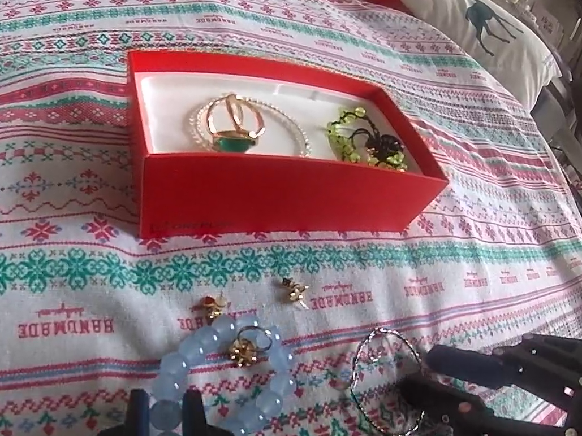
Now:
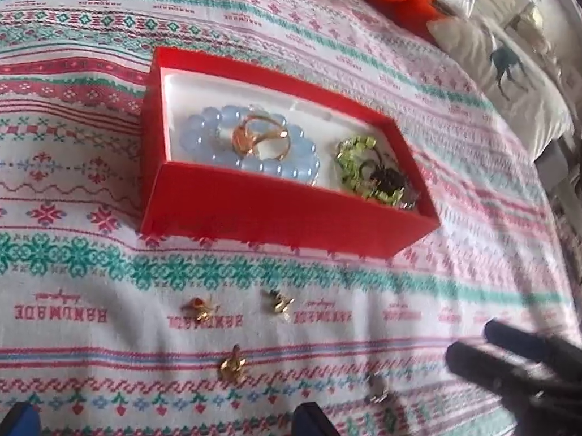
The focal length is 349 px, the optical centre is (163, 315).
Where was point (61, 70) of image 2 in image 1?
[43, 94]
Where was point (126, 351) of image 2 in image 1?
[137, 359]
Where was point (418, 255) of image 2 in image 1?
[433, 222]
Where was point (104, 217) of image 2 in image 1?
[100, 226]
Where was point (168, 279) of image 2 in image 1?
[173, 280]
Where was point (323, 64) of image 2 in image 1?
[303, 50]
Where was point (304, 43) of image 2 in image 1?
[280, 33]
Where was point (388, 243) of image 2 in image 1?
[399, 213]
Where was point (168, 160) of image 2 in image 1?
[151, 153]
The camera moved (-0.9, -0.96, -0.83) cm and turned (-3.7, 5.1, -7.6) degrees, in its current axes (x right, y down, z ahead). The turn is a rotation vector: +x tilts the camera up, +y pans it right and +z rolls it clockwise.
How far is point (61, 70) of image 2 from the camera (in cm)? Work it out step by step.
In image 1: (43, 94)
Lens distortion: too large to triangulate
Estimated depth: about 18.5 cm
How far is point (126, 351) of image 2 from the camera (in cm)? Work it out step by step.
In image 1: (137, 359)
Lens distortion: small
With the camera's turn undone = (137, 359) rotated by (3.7, -5.1, 7.6) degrees = (102, 331)
Disparity in x = 102 - 126 = -24 px
Pixels from centre = 102 - 163 = -61 px
Depth = (focal length * move right - pixels from centre * move ahead) / disparity = (349 * (-0.9) - (-61) * (-0.83)) / (-24) = (-314.1 - 50.63) / (-24) = -364.73 / (-24) = 15.2 cm
